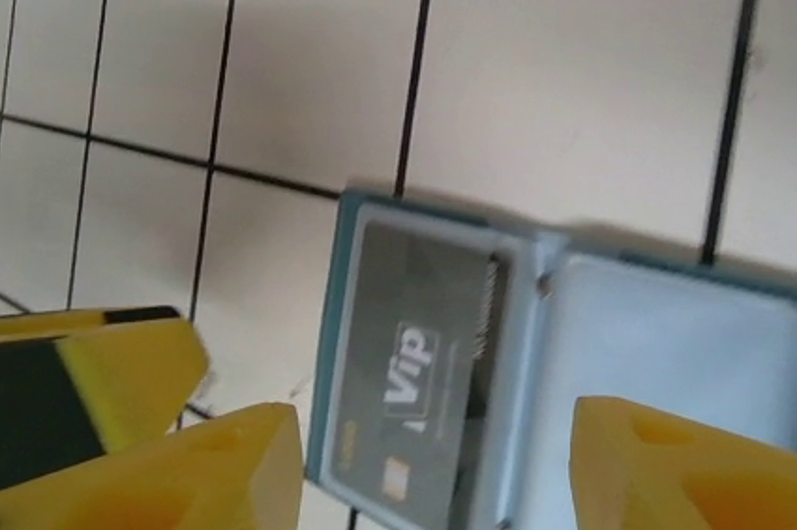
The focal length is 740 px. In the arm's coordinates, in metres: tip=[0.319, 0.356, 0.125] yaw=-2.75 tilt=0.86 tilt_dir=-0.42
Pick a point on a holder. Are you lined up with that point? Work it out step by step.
Holder: pixel (683, 347)
Where the gripper would land if it went straight down: (706, 347)
Offset right in the picture ~ -0.006 m
Offset up in the picture ~ -0.001 m
Picture right, in the arm's axes = (cos(yaw), sin(yaw)) = (cos(-2.75), sin(-2.75)) = (-0.924, -0.382)
Picture up, in the arm's axes = (-sin(yaw), cos(yaw)) = (0.382, -0.924)
Move = offset right * picture right + offset up * picture up = -0.006 * (-0.924, -0.382) + (-0.001) * (0.382, -0.924) = (0.005, 0.003) m
Goal = tip + move = (0.319, 0.356) + (0.005, 0.003) = (0.324, 0.359) m
Distance to move = sqrt(0.005**2 + 0.003**2) = 0.006 m
Lined up (within 0.02 m)? 0.006 < 0.02, so yes
